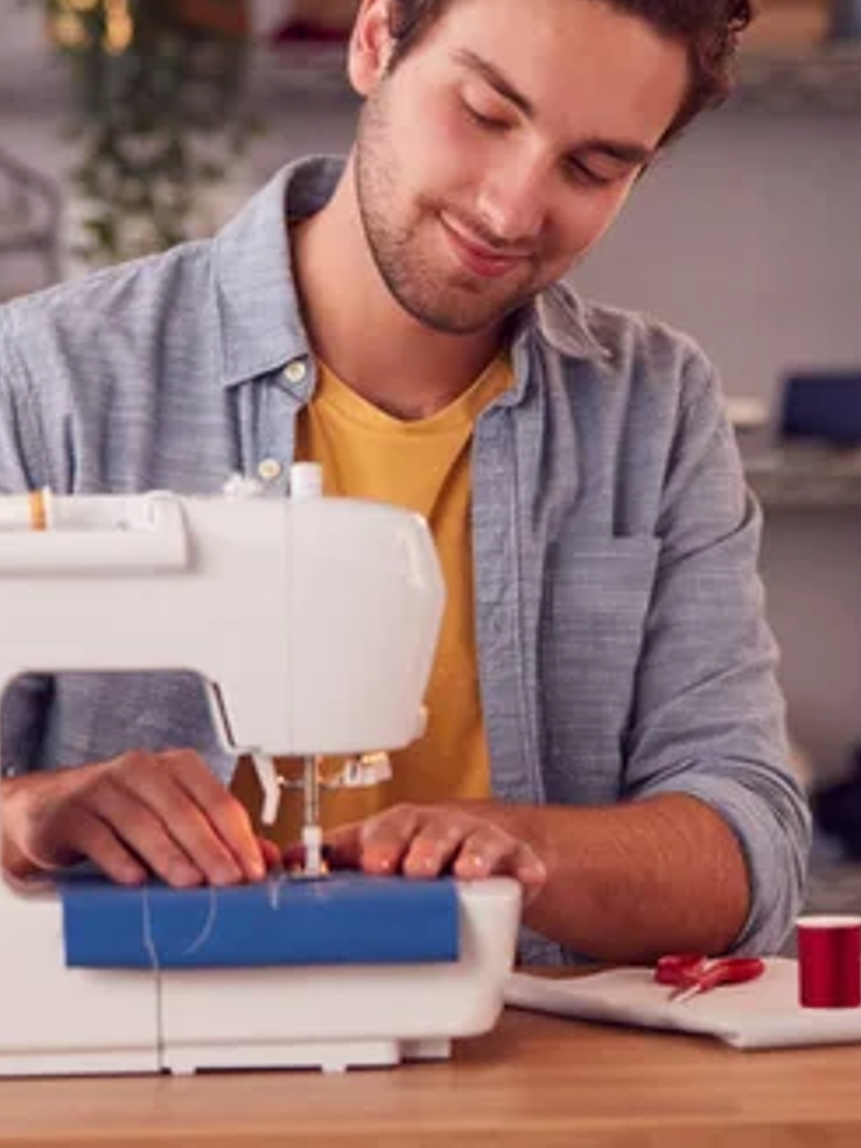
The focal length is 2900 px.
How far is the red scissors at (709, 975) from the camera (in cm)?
183.4
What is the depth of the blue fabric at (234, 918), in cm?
163.9
